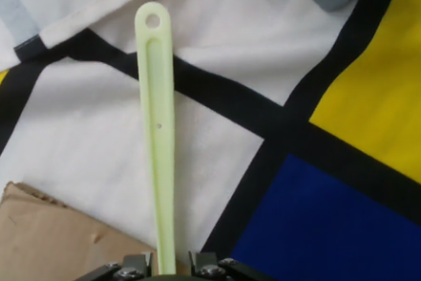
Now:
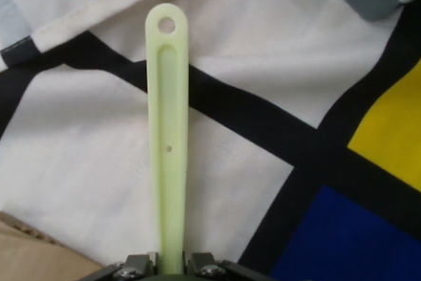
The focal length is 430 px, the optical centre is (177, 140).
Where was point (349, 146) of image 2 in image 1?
[311, 120]
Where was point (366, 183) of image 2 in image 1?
[328, 153]
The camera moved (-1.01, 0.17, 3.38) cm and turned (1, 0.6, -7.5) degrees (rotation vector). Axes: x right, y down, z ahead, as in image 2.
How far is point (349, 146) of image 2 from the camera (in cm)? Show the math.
Match in image 1: (311, 120)
Lens distortion: small
With the camera's turn undone = (311, 120) rotated by (-1, -0.6, 7.5) degrees = (307, 145)
Shift in x = 307 - 349 = -42 px
Pixels from centre = 307 - 177 = 130 px
Depth = (focal length * move right - pixels from centre * move ahead) / shift = (430 * (-1.01) - 130 * 3.38) / (-42) = (-434.3 - 439.4) / (-42) = -873.7 / (-42) = 20.8 cm
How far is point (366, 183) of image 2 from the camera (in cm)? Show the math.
Match in image 1: (328, 153)
Lens distortion: small
With the camera's turn undone = (328, 153) rotated by (-1, -0.6, 7.5) degrees = (320, 180)
Shift in x = 320 - 366 = -46 px
Pixels from centre = 320 - 177 = 143 px
Depth = (focal length * move right - pixels from centre * move ahead) / shift = (430 * (-1.01) - 143 * 3.38) / (-46) = (-434.3 - 483.34) / (-46) = -917.64 / (-46) = 19.9 cm
